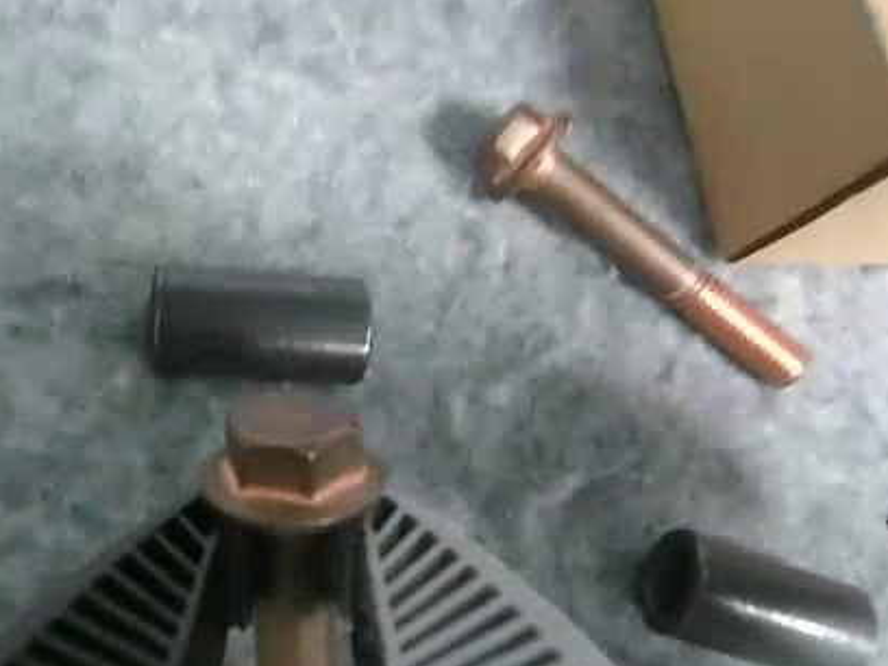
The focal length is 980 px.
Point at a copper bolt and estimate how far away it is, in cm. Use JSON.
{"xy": [525, 159], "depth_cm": 17.6}
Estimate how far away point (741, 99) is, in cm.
18.6
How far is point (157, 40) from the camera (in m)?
0.181
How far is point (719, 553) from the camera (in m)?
0.160
